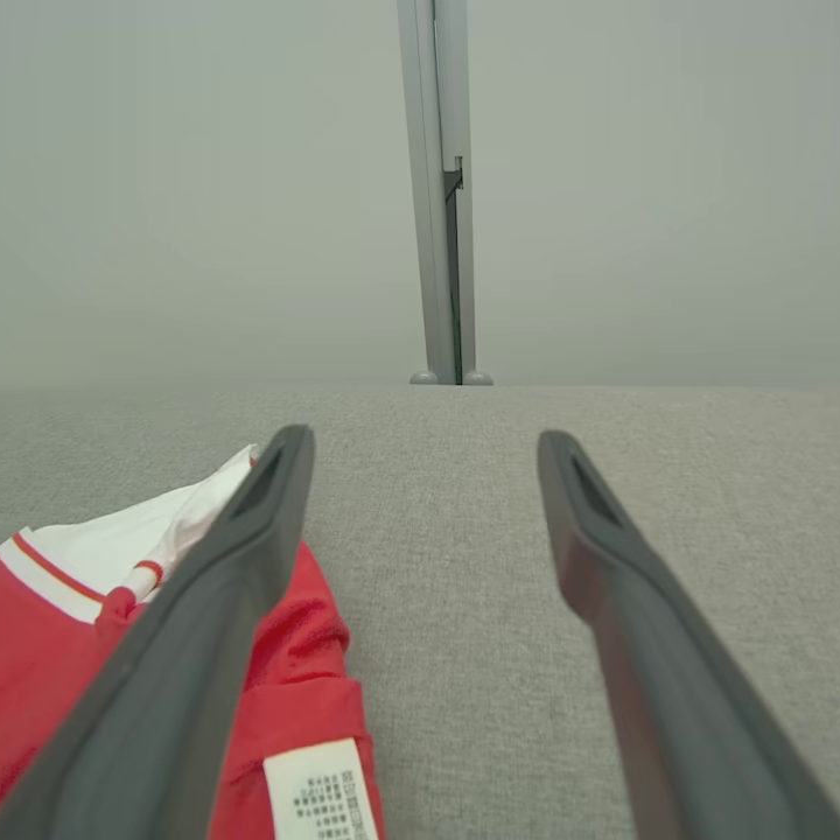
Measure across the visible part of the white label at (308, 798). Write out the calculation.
Actual span ≈ 2.4 cm
Edge pixels: (272, 805), (365, 788)
Span in pixels = √((365 − 272)² + (805 − 788)²) = 95 px
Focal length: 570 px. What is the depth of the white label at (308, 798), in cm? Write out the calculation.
Depth = focal length × actual span ÷ span in pixels = 570 × 2.4 ÷ 95 = 14.4 cm
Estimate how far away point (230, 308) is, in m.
0.74
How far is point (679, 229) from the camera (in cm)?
60.0
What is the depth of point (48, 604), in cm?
22.6
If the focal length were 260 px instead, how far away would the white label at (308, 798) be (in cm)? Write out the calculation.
Depth = focal length × actual span ÷ span in pixels = 260 × 2.4 ÷ 95 = 6.6 cm
